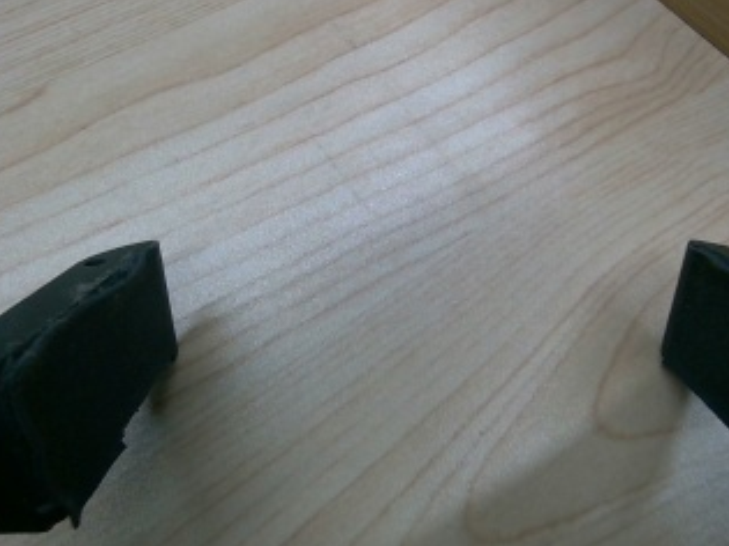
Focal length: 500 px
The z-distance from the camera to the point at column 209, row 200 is 106 mm.
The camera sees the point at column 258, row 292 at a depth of 98 mm.
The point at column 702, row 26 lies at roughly 120 mm from the camera.
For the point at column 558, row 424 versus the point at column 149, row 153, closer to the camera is the point at column 558, row 424.
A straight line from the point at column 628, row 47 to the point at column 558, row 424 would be 94 mm long.
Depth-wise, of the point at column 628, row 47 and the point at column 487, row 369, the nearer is the point at column 487, row 369.
